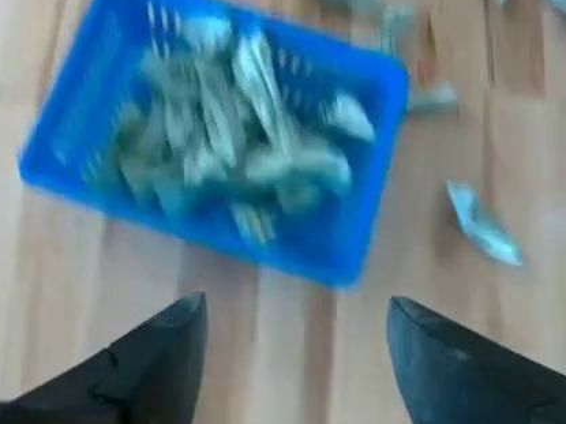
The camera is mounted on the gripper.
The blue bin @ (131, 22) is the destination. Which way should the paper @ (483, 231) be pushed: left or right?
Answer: Left.
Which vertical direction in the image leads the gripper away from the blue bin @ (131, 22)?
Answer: Down.
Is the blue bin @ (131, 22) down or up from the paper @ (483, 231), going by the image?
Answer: Up.
